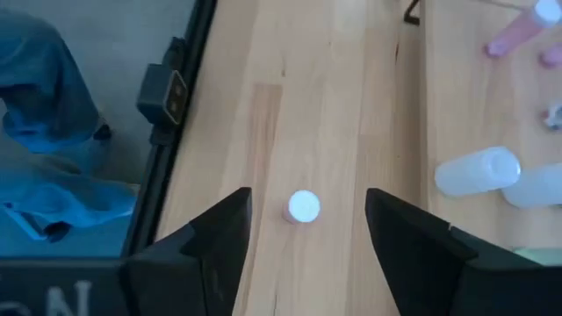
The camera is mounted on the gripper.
So in this frame, is the pink bottle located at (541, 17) off to the right or the left of the gripper? Right
From the pink bottle, is the white cap located at (303, 210) down or up in the frame? Down
To reach the white cap located at (303, 210), does the pink bottle need to go left or right, judging by the image? Left
